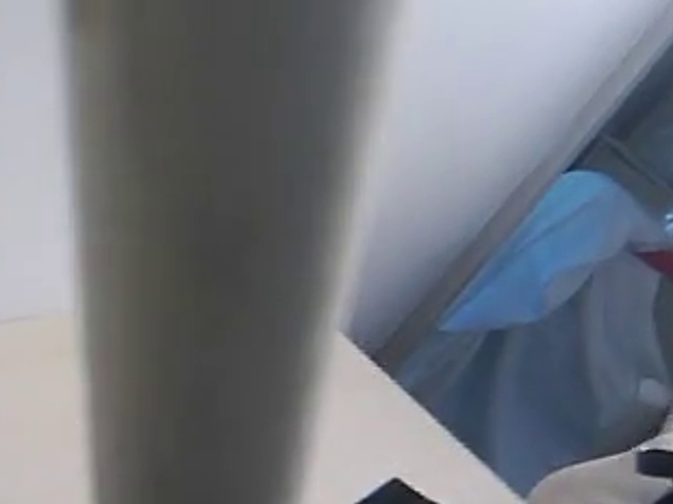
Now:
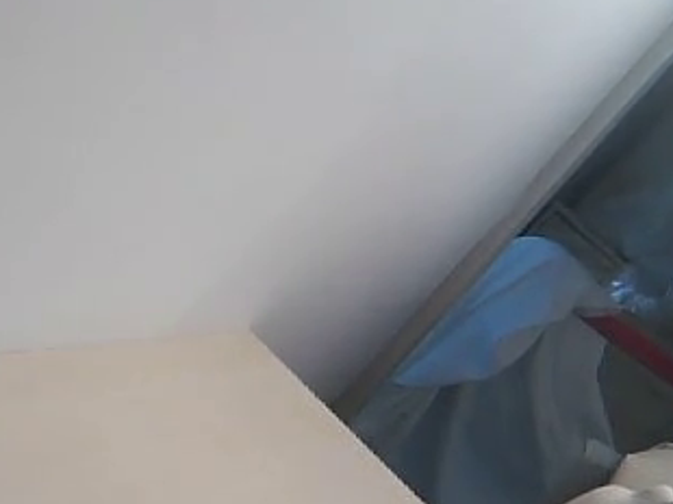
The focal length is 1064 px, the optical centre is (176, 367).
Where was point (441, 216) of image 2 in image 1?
[483, 154]
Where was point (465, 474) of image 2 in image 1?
[517, 419]
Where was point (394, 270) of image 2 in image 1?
[435, 213]
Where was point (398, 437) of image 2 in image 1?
[446, 384]
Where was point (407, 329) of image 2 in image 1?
[451, 273]
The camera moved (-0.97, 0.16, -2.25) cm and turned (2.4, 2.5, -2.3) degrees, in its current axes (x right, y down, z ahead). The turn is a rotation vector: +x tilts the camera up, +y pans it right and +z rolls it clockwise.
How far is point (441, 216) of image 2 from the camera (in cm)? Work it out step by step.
Same point in image 1: (483, 154)
Lens distortion: small
Corrected for the turn = (483, 154) rotated by (-2.4, -2.5, 2.3) degrees = (439, 213)
Disparity in y = 213 - 216 = -3 px, too small to triangulate
Depth by eye: about 133.2 cm
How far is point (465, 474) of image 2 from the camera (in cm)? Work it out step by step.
Same point in image 1: (517, 419)
Lens distortion: small
Corrected for the turn = (517, 419) rotated by (-2.4, -2.5, 2.3) degrees = (464, 475)
Disparity in x = 464 - 465 = -1 px, too small to triangulate
Depth by eye: about 220.8 cm
